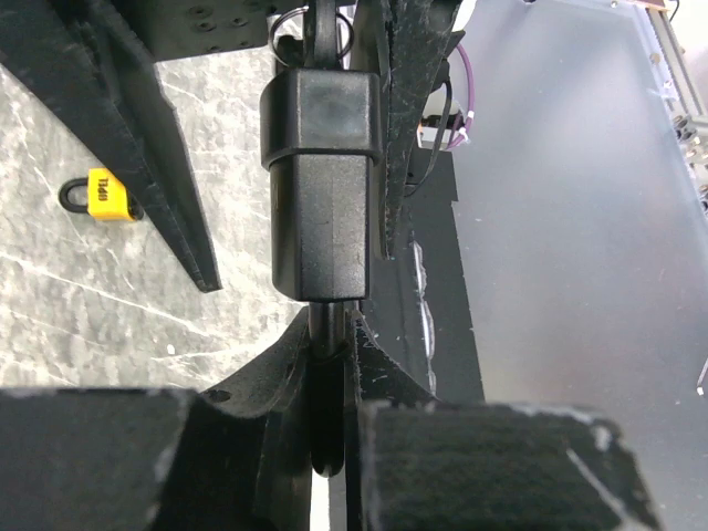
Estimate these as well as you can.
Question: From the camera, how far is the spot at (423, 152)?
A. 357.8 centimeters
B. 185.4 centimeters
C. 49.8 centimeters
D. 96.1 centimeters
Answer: C

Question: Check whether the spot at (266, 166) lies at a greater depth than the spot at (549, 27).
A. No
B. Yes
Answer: A

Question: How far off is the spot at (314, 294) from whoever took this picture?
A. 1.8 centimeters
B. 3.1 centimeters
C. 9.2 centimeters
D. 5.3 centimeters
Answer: C

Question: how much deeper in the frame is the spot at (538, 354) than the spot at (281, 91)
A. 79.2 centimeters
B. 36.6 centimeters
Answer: B

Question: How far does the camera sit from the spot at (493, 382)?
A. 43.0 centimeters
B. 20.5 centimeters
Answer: A

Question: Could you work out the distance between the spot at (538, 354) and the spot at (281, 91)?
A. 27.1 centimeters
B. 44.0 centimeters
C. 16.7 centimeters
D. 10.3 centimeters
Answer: B

